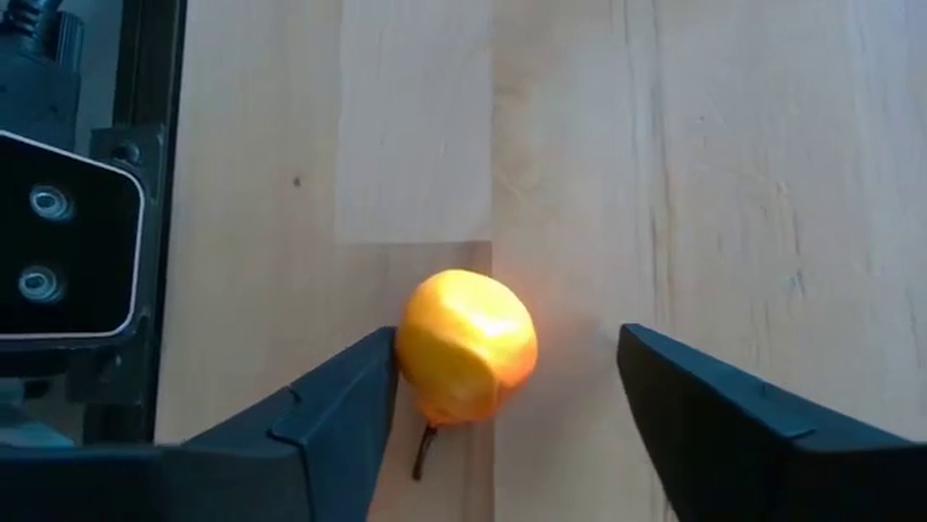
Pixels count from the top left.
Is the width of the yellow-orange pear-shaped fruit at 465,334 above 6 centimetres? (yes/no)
no

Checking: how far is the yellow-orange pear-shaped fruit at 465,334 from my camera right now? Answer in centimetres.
Approximately 9 centimetres.

